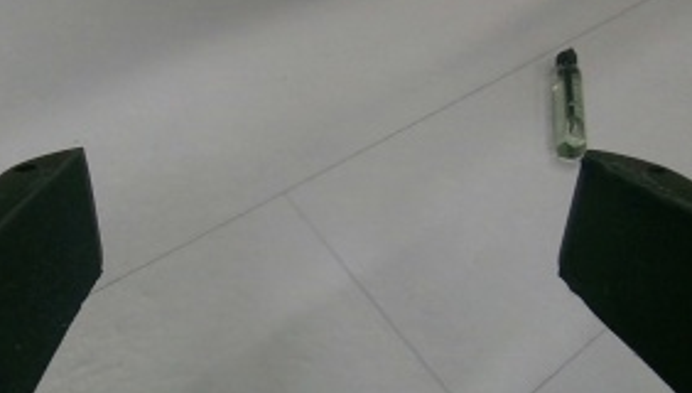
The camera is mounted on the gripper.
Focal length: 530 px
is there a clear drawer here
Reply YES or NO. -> NO
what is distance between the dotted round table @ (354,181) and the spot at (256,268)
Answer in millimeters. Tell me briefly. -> The camera can't see the dotted round table from here.
